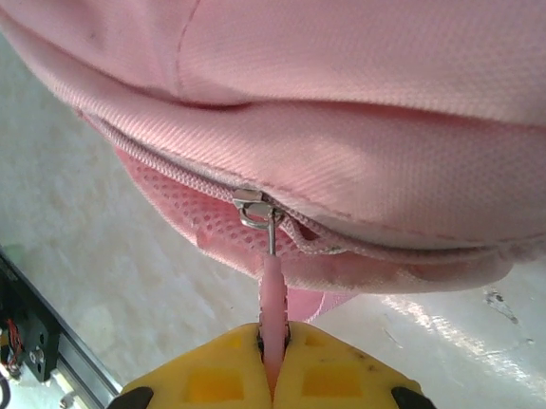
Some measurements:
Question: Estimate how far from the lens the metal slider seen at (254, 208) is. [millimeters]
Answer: It's 102 millimeters away.

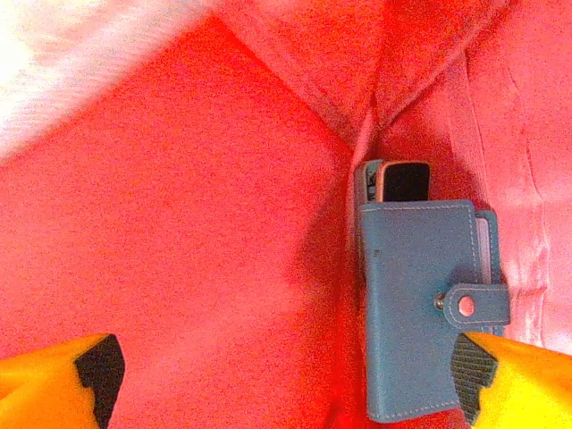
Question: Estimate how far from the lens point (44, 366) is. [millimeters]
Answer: It's 72 millimeters away.

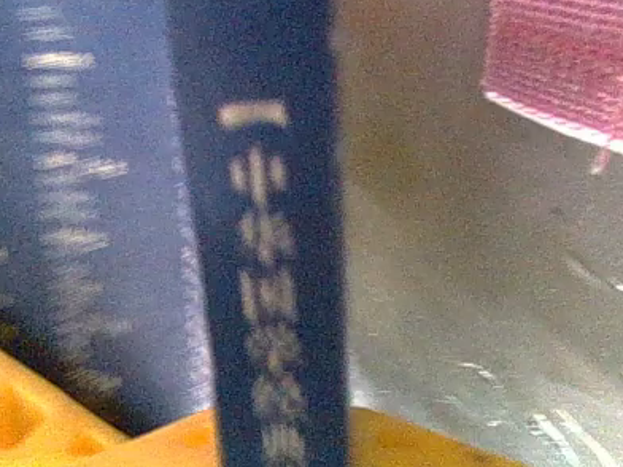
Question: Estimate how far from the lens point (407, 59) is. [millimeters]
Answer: It's 110 millimeters away.

